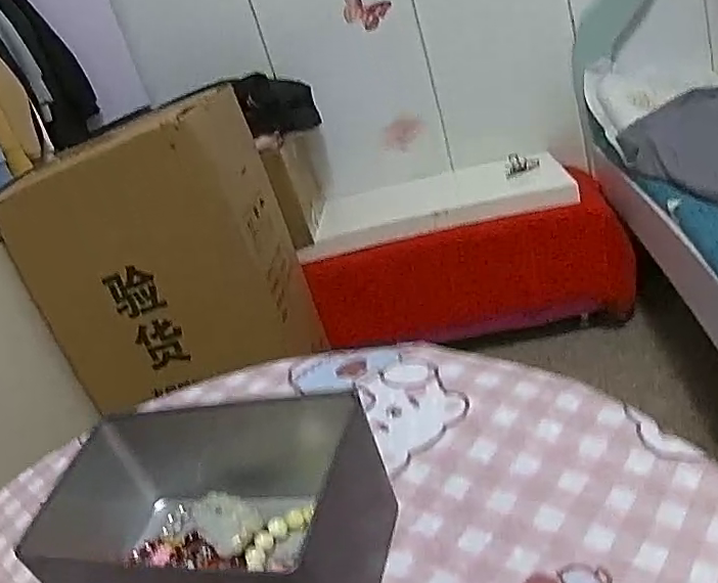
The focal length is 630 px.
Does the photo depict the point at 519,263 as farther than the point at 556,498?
Yes

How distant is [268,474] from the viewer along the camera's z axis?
0.30 meters

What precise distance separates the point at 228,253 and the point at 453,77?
2.829ft

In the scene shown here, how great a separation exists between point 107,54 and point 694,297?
4.886 feet

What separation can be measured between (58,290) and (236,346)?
14.43 inches

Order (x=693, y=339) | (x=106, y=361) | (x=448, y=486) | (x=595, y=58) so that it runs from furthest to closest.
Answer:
1. (x=595, y=58)
2. (x=693, y=339)
3. (x=106, y=361)
4. (x=448, y=486)

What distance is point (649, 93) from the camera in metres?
1.44

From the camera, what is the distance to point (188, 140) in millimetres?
988

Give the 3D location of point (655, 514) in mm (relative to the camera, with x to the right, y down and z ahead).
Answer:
(127, 89, 235)

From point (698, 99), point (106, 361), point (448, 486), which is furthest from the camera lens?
point (698, 99)

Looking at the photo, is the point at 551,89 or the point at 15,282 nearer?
the point at 15,282

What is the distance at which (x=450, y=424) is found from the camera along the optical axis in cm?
31.7

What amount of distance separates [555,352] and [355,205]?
0.64 m

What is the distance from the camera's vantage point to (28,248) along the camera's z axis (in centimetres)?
107.7

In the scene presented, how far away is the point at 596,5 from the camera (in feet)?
4.80

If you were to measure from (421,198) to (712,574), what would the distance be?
4.649 ft

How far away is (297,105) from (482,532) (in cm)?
135.8

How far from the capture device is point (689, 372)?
51.71 inches

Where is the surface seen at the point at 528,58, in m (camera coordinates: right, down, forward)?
(0.440, -0.636, 1.570)

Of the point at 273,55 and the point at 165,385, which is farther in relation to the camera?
the point at 273,55

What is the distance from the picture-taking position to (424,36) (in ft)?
5.12

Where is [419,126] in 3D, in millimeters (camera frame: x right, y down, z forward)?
(162, -452, 1675)

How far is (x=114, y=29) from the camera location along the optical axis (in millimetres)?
1489
